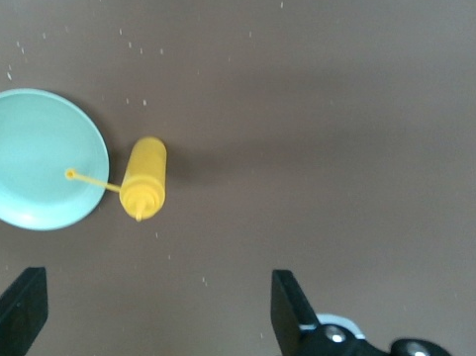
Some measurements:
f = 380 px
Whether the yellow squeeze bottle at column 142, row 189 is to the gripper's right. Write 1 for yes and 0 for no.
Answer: 0
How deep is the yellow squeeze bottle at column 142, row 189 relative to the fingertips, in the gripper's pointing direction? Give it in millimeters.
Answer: Roughly 230 millimeters ahead of the tips.
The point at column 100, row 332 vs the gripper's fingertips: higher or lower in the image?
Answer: In the image, the point at column 100, row 332 appears lower than the gripper's fingertips.
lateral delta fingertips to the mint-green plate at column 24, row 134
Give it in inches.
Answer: Just about 8.2 inches left.
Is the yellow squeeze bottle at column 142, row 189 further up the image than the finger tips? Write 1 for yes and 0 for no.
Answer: 1.
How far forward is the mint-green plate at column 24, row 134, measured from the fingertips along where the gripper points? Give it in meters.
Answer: 0.362 meters from the fingertips.
